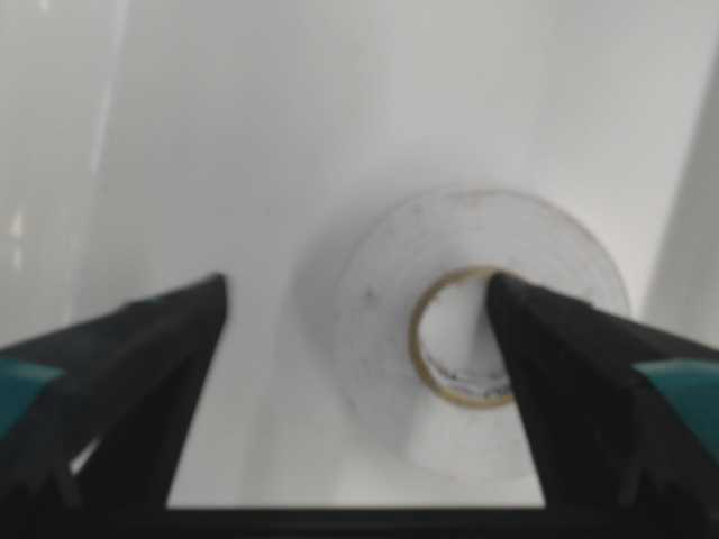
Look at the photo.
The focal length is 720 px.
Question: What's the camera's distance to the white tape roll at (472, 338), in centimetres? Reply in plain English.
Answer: The white tape roll at (472, 338) is at a depth of 18.8cm.

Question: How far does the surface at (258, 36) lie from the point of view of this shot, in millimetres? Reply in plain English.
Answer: The surface at (258, 36) sits 198mm from the camera.

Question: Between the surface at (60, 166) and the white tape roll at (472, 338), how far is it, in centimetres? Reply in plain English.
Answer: Going straight from the white tape roll at (472, 338) to the surface at (60, 166) covers 12.2cm.

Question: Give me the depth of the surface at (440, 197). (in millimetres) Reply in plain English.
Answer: The camera sees the surface at (440, 197) at a depth of 178mm.

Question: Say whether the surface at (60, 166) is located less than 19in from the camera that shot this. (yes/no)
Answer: Yes.

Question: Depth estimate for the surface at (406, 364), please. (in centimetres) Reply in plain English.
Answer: Looking through the camera, the surface at (406, 364) is about 18.3cm away.

